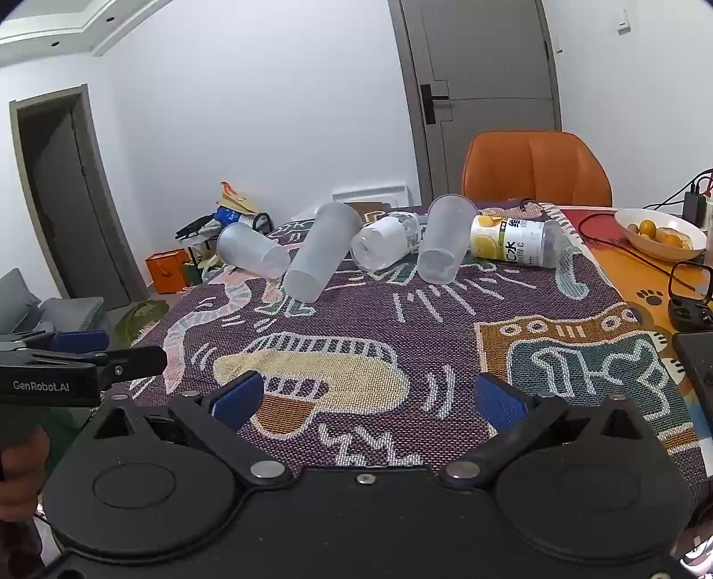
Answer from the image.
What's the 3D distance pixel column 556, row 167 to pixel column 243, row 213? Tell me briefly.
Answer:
Roughly 1.8 meters in a straight line.
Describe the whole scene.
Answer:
In a white-walled room with grey doors, a table is covered by a dark purple patterned cloth with plastic bottles and cup-like containers lying across it. An orange-brown chair stands behind the table, and a bowl of round yellowish items sits on the right near some black cables. A black gripper with blue pads fills the foreground, and a hand holds another device at the left edge.
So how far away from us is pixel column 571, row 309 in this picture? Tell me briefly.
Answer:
0.3 meters from the camera.
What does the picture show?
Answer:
A black gripper faces a table with a patterned cloth, on which several clear and translucent plastic containers lie on their sides.
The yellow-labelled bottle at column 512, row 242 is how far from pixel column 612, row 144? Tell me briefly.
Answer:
approx 1.1 meters
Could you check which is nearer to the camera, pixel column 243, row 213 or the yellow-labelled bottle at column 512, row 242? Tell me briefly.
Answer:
It's the yellow-labelled bottle at column 512, row 242.
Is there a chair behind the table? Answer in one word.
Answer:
Yes
